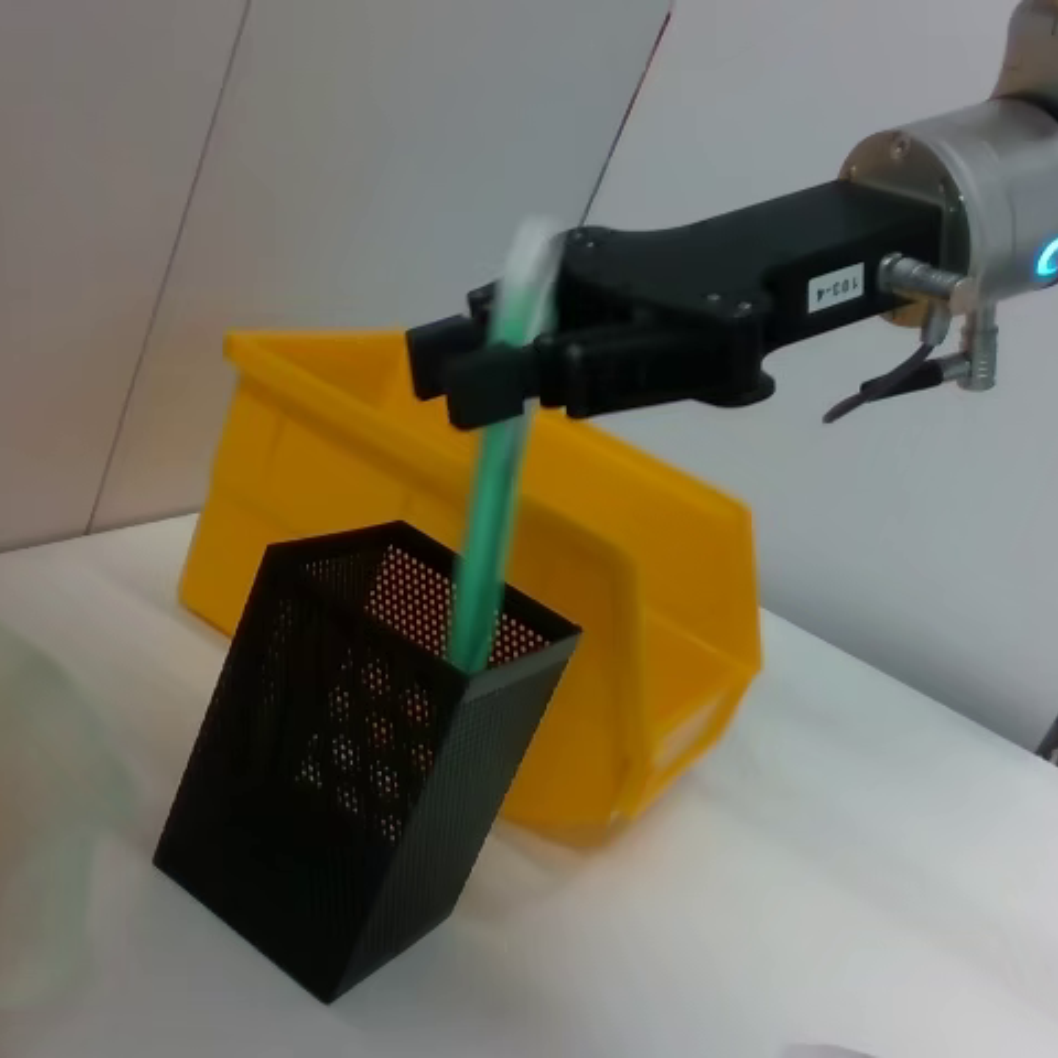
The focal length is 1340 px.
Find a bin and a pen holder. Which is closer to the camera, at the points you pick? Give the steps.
Bin: pixel (607, 748), depth ≈ 46.5 cm
Pen holder: pixel (353, 761), depth ≈ 36.1 cm
Compare the depths: 36.1 < 46.5
Closer to the camera: pen holder
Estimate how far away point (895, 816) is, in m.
0.636
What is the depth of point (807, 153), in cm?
82.9
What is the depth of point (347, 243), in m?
0.659
